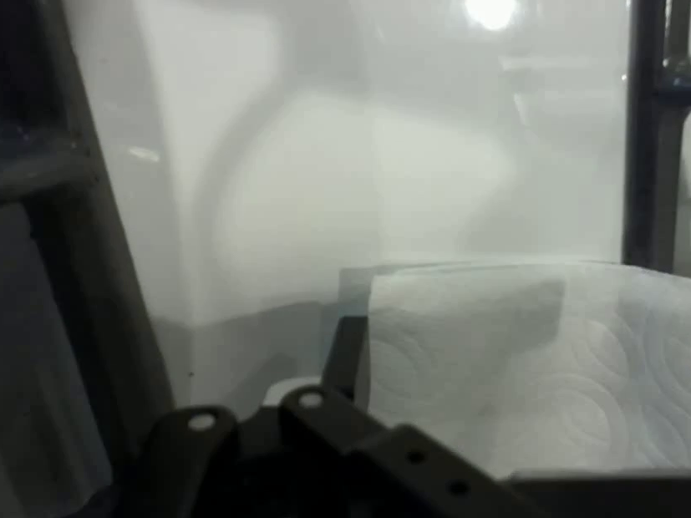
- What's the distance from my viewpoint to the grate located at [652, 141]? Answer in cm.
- Approximately 17.4 centimeters
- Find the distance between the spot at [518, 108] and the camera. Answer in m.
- Approximately 0.168 meters
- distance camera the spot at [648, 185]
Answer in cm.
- Approximately 17.9 centimeters
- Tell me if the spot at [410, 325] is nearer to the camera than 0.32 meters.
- Yep
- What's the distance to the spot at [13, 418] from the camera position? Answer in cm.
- Approximately 17.7 centimeters
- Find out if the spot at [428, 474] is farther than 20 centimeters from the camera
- Nope
